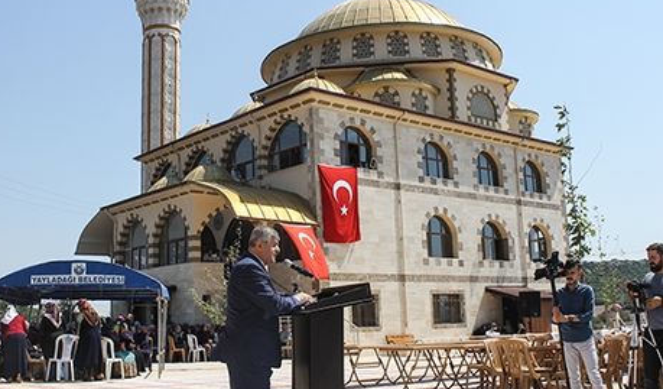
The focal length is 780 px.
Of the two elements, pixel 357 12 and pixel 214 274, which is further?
pixel 357 12

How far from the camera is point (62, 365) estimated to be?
15590 millimetres

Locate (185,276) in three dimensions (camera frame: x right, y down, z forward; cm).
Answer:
(-469, 264, 2490)

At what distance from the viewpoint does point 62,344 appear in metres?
15.7

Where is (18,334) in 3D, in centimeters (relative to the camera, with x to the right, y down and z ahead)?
(-622, 278, 1534)

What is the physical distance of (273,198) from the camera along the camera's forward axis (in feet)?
75.7

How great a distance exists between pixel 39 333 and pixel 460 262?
15.2 meters

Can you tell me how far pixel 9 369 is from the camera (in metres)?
15.3

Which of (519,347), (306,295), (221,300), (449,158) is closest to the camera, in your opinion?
(306,295)

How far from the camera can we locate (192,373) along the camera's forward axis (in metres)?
17.3

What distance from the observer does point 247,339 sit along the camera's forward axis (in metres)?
4.87

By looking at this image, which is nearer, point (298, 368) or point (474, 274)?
point (298, 368)

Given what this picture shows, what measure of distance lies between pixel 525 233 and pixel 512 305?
313cm

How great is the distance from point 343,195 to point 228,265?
6906 millimetres

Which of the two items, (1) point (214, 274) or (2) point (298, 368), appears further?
(1) point (214, 274)

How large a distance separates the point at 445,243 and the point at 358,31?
30.9 feet

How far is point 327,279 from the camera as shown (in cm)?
2331

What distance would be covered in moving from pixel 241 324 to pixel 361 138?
20.7m

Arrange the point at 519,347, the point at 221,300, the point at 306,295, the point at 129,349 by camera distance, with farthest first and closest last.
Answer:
1. the point at 221,300
2. the point at 129,349
3. the point at 519,347
4. the point at 306,295

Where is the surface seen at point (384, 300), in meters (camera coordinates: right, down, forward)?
(1.70, 3.36, 25.01)

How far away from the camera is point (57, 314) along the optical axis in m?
16.4

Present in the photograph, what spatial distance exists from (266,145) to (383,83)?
5.59 meters

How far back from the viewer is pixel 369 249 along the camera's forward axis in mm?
24741
